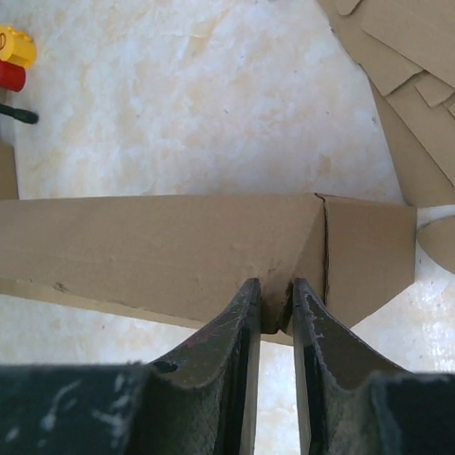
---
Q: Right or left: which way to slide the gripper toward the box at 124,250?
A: left
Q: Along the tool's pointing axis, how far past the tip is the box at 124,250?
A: around 0.039 m
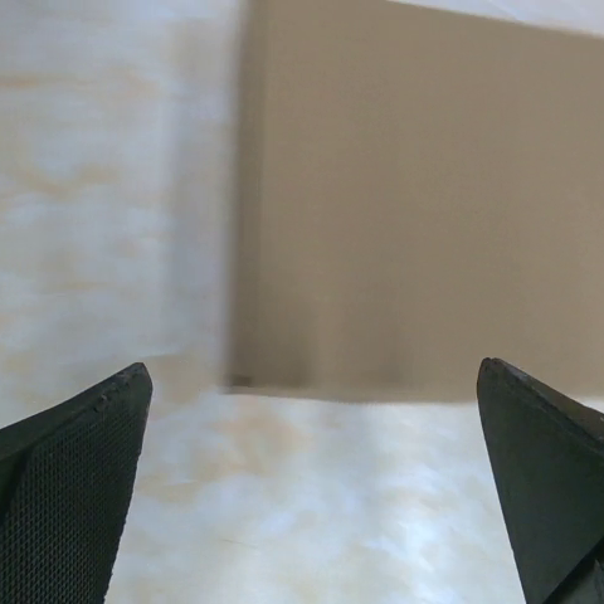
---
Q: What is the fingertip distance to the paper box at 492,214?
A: around 0.139 m
